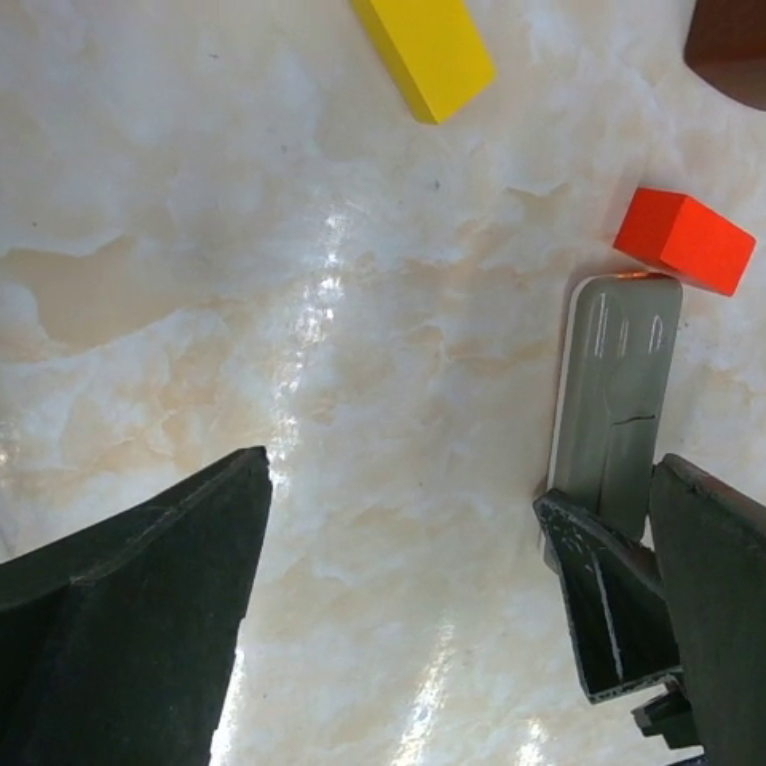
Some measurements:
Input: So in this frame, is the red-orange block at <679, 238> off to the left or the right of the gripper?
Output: right
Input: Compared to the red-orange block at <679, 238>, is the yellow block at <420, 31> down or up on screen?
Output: up
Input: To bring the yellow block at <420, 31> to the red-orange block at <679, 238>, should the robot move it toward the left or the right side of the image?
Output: right
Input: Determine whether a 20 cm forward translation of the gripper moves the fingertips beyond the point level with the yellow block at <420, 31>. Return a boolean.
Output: true
